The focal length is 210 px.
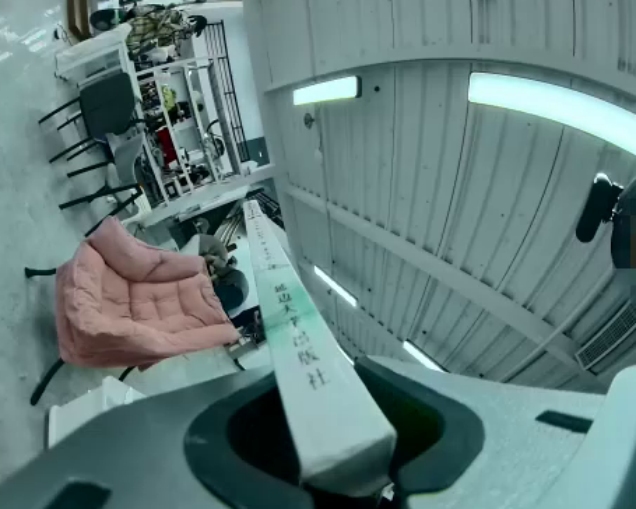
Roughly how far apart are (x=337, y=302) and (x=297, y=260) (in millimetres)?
1618

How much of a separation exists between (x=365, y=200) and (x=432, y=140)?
126.6 cm

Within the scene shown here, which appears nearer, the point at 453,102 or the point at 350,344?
the point at 453,102

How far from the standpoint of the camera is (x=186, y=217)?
5.247 metres

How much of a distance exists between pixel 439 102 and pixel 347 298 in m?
3.079

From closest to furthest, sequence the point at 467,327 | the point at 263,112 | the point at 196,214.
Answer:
the point at 467,327, the point at 263,112, the point at 196,214

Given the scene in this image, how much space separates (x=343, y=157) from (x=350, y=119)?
54.6 cm

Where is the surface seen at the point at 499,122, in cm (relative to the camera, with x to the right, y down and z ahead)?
(133.8, -99.4, 111.3)

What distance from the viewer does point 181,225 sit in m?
5.305

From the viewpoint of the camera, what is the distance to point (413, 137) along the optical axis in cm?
181.0

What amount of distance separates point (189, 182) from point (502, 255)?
413.6cm

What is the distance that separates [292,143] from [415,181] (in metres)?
2.574

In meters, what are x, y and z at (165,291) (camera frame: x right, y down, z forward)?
(-0.907, 0.218, 1.108)

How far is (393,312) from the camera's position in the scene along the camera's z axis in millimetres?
3412

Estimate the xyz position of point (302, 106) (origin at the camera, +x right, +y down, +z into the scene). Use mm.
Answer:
(-258, -2305, 2924)

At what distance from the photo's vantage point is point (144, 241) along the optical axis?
110.57 inches

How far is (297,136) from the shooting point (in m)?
3.450

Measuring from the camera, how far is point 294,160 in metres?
3.910

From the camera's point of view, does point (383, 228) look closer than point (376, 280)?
Yes

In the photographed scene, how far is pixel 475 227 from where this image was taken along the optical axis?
1673mm

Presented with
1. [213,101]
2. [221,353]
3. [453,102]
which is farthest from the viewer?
[221,353]

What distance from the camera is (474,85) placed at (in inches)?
35.14

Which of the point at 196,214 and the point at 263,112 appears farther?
the point at 196,214
